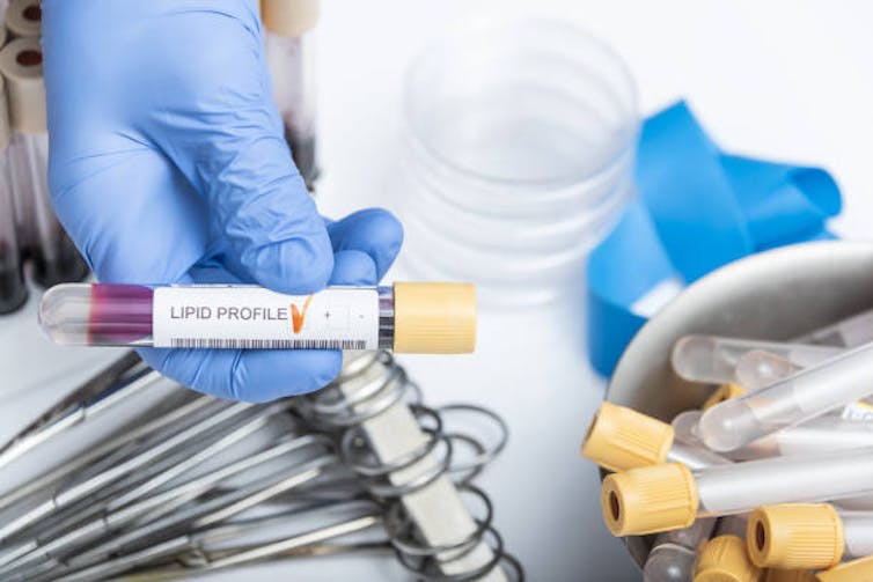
Q: I wonder if the glass tube located at (265, 317) is further away from the camera than pixel (499, 373). Yes or no?
A: No.
Q: does the white label on tube located at (264, 317) sit further than 10 inches away from the lens
Yes or no?
A: Yes.
Q: In this photo, does the yellow tube cap located at (650, 500) lie less than 9.1 inches from the point the shot was taken from? Yes or no?
A: No.
Q: How far does the camera sit from pixel (462, 93)?
A: 22.4 inches.
Q: Estimate depth: pixel (146, 45).
A: 17.1 inches.
Q: Let me know the depth of pixel (714, 116).
A: 22.7 inches.
